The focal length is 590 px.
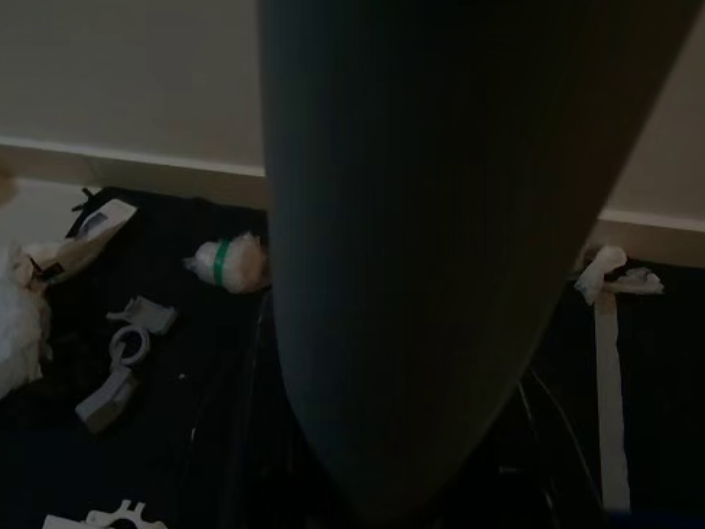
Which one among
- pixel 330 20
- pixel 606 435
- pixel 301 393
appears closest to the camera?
pixel 330 20

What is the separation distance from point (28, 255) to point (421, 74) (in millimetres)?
815

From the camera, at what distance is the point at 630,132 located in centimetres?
4.9

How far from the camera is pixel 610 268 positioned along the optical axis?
29.08 inches

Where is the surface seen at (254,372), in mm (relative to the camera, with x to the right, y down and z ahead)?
(-12, 13, 72)

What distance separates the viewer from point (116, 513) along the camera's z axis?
0.624 meters

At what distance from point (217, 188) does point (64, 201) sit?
0.254m

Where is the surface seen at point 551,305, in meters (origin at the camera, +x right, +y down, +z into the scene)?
(0.021, 0.004, 0.063)

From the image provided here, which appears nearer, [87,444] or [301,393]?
[301,393]

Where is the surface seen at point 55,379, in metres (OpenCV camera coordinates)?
(-0.353, 0.137, 0.692)

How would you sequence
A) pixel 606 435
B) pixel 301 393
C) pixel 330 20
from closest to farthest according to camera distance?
pixel 330 20 < pixel 301 393 < pixel 606 435

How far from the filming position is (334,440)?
0.064 m

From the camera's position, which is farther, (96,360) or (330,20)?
(96,360)

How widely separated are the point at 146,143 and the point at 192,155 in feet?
0.223

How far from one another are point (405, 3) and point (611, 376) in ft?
2.385

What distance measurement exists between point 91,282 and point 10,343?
0.157 m

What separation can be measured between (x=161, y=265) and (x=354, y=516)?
0.780 m

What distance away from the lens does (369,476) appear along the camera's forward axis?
0.066 meters

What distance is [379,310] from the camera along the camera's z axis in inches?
2.26

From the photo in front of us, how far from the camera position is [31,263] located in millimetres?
734

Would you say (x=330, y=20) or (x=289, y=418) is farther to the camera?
(x=289, y=418)

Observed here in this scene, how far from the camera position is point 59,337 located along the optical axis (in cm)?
72.9

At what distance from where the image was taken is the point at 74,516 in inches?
24.75
